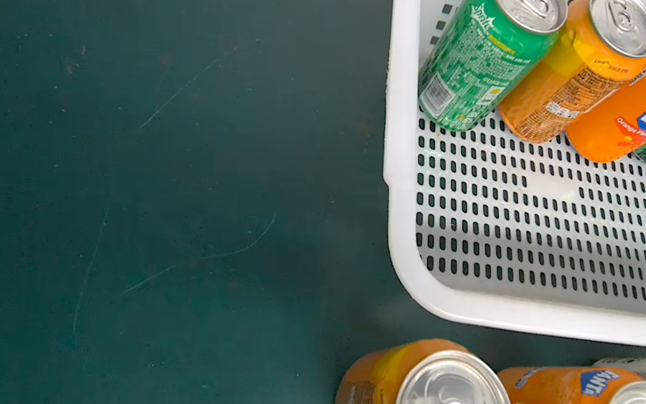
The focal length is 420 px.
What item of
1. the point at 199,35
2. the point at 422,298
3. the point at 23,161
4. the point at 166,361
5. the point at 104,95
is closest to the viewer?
the point at 422,298

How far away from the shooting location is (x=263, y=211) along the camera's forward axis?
12.03 inches

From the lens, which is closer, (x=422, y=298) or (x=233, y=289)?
(x=422, y=298)

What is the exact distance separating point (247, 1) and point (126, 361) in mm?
273

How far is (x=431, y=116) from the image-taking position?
334 millimetres

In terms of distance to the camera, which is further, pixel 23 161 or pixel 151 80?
pixel 151 80

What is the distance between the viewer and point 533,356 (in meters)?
0.294

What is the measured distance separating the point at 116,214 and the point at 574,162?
36.8cm

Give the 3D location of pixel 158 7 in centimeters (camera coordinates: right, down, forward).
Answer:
(-12.7, -14.3, 35.3)

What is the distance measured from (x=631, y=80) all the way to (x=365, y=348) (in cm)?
24.9

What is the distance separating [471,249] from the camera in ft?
1.021

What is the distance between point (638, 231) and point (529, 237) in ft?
0.353

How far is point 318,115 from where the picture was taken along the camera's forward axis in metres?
0.338

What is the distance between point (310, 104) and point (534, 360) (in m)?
0.252

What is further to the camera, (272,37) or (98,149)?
(272,37)

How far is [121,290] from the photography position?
27.7 cm

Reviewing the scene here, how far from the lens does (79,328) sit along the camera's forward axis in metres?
0.267

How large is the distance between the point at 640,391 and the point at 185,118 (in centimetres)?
32.1

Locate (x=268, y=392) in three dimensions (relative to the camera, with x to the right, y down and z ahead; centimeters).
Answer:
(-3.3, 11.2, 26.5)

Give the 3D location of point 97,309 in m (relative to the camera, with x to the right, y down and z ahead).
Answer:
(-0.135, 0.062, 0.272)

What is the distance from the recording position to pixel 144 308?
0.901ft

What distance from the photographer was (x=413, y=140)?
8.75 inches

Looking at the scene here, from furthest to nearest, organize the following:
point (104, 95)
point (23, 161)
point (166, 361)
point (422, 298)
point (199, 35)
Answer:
1. point (199, 35)
2. point (104, 95)
3. point (23, 161)
4. point (166, 361)
5. point (422, 298)
